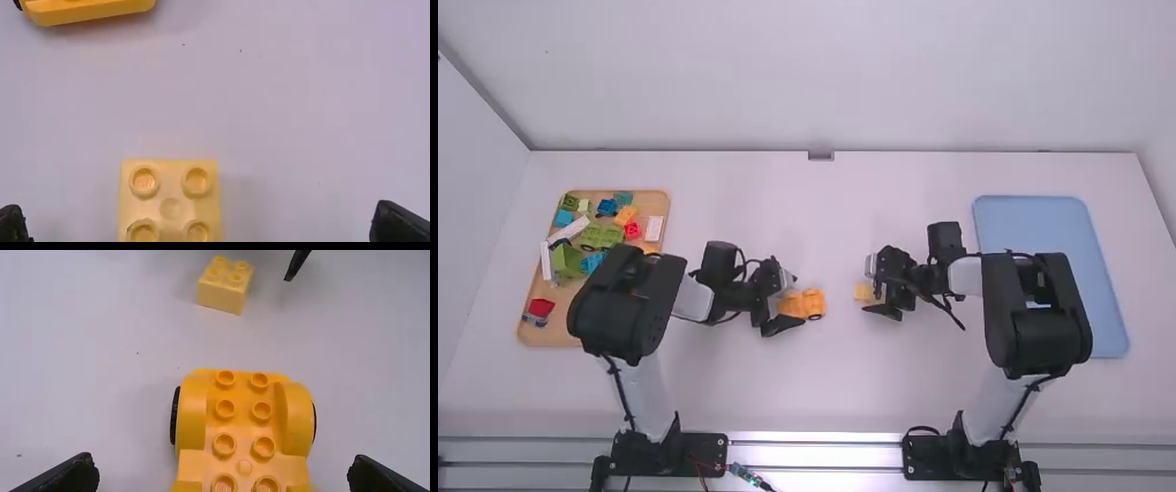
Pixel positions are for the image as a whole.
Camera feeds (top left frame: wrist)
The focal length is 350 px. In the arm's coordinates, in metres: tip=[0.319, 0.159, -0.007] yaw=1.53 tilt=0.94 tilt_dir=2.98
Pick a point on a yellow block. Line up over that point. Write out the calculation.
Yellow block: pixel (170, 235)
Going straight down, the gripper lands at: (195, 227)
Gap right in the image ≈ -0.007 m
Gap up in the image ≈ -0.002 m
Image right, in the arm's axes = (cos(yaw), sin(yaw)) = (cos(1.53), sin(1.53)) = (0.041, 0.999)
Image up, in the arm's axes = (-sin(yaw), cos(yaw)) = (-0.999, 0.041)
Move = gap right * image right + gap up * image up = -0.007 * (0.041, 0.999) + (-0.002) * (-0.999, 0.041) = (0.002, -0.007) m
Goal = tip + move = (0.319, 0.159) + (0.002, -0.007) = (0.321, 0.152) m
Distance to move = sqrt(0.002^2 + (-0.007)^2) = 0.007 m
Already lined up (within 0.02 m)? 0.007 < 0.02, so yes
